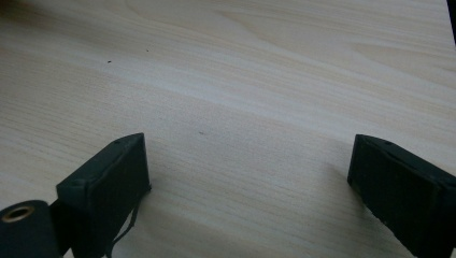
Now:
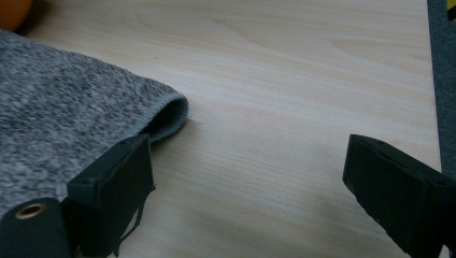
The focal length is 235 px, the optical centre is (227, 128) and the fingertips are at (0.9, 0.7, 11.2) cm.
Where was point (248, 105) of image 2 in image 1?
[261, 114]
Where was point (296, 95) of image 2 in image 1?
[315, 104]
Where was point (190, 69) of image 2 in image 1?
[190, 66]
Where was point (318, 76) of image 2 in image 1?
[340, 84]
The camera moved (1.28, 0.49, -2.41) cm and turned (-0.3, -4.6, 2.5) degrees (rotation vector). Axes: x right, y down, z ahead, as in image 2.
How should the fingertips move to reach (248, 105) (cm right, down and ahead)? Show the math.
Match in image 1: (261, 114)
Lens distortion: small
Without the rotation = (261, 114) rotated by (0.3, 4.6, -2.5) degrees = (280, 111)
Shift in x = 280 - 248 = 32 px
Pixels from centre = 280 - 227 = 53 px
Depth = (focal length · move right - pixels from centre · move ahead) / shift = (235 · 1.28 - 53 · (-2.41)) / 32 = (300.8 - (-127.73)) / 32 = 428.53 / 32 = 13.4 cm
Right of the camera = (x - centre x) · depth / focal length = (248 - 227) · 13.4 / 235 = 1.2 cm
Down from the camera = (y - centre y) · depth / focal length = (105 - 128) · 13.4 / 235 = -1.3 cm
Offset = (right, down, depth) - fingertips = (1.2, -1.3, 13.4) - (0.9, 0.7, 11.2) = (0.3, -2.0, 2.2) cm
If I closed now, would that point be between the fingertips? no
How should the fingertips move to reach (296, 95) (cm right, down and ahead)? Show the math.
Match in image 1: (315, 104)
Lens distortion: small
Without the rotation = (315, 104) rotated by (0.3, 4.6, -2.5) degrees = (336, 98)
Shift in x = 336 - 296 = 40 px
Pixels from centre = 336 - 227 = 109 px
Depth = (focal length · move right - pixels from centre · move ahead) / shift = (235 · 1.28 - 109 · (-2.41)) / 40 = (300.8 - (-262.69)) / 40 = 563.49 / 40 = 14.1 cm
Right of the camera = (x - centre x) · depth / focal length = (296 - 227) · 14.1 / 235 = 4.1 cm
Down from the camera = (y - centre y) · depth / focal length = (95 - 128) · 14.1 / 235 = -2.0 cm
Offset = (right, down, depth) - fingertips = (4.1, -2.0, 14.1) - (0.9, 0.7, 11.2) = (3.2, -2.7, 2.9) cm
If I closed now, would that point be between the fingertips? no
